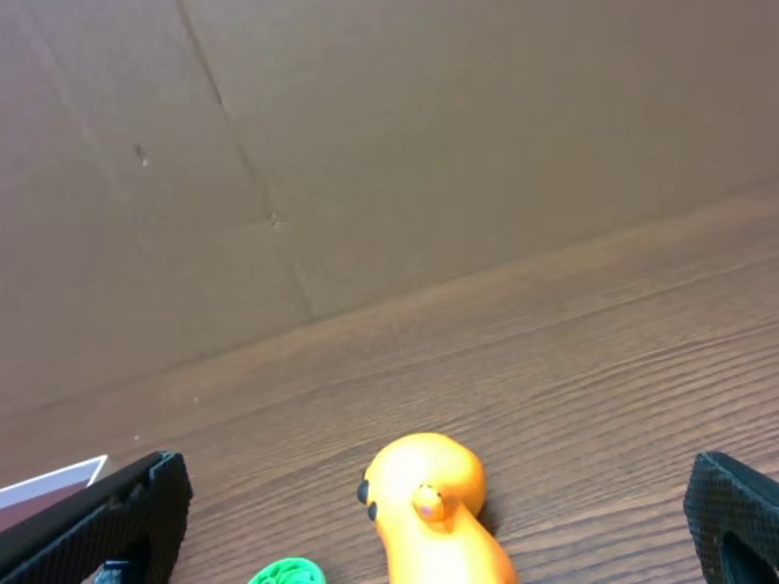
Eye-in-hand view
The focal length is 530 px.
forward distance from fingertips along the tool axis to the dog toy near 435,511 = 0.104 meters
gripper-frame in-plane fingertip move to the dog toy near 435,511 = right 0.002 meters, then down 0.121 meters
